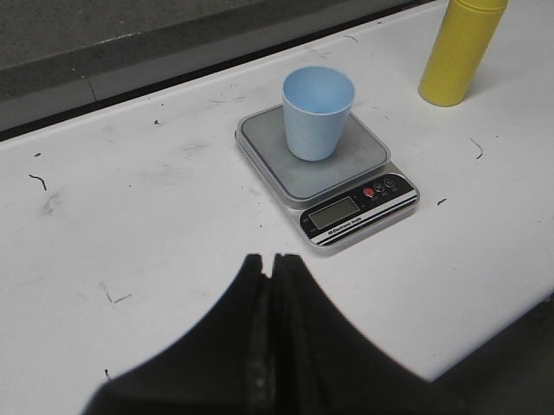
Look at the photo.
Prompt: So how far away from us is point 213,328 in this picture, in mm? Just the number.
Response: 79

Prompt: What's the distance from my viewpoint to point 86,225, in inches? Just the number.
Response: 18.3

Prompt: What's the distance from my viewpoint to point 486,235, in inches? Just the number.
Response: 18.5

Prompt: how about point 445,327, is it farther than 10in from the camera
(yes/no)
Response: yes

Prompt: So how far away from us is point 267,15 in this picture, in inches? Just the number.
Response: 24.1

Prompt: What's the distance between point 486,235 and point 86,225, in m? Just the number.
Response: 0.439

